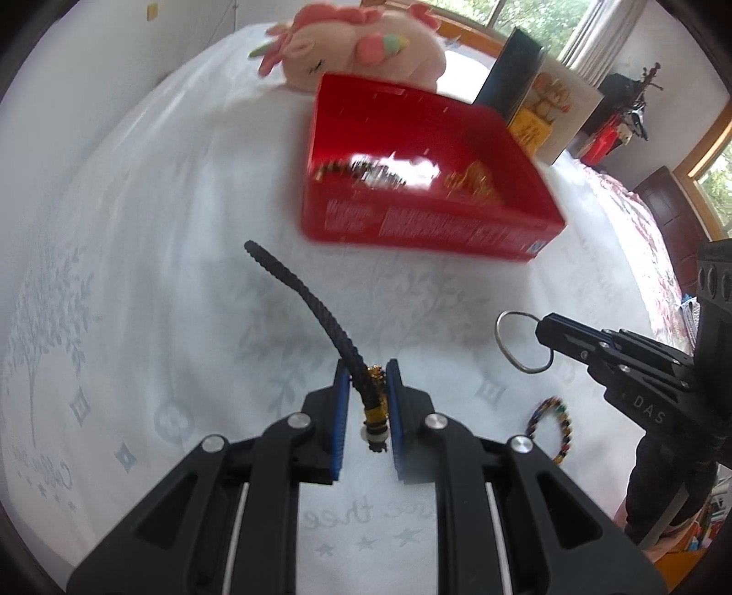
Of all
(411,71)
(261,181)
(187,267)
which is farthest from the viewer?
(411,71)

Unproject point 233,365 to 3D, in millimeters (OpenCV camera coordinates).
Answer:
(-92, 44, 174)

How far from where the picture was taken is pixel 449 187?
0.978ft

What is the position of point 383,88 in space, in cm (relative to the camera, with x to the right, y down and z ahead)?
(2.2, -27.9, 28.8)

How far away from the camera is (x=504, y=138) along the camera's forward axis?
301mm

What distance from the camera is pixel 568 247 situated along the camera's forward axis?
0.314 metres

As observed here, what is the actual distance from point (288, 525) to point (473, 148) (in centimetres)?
45.9

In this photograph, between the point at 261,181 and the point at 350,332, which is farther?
the point at 261,181

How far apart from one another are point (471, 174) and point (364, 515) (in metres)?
0.357

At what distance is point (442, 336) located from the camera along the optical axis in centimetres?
21.6

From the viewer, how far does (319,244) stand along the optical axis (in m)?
0.229

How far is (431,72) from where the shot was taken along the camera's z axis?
0.341 meters

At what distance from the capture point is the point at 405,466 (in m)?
0.068

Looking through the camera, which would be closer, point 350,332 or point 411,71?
point 350,332

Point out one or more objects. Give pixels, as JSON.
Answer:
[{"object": "beaded bracelet", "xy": [551, 428]}, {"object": "black braided cord", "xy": [324, 316]}]

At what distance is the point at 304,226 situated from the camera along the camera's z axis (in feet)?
0.719

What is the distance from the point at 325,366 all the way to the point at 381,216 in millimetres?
116

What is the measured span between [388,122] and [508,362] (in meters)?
0.341
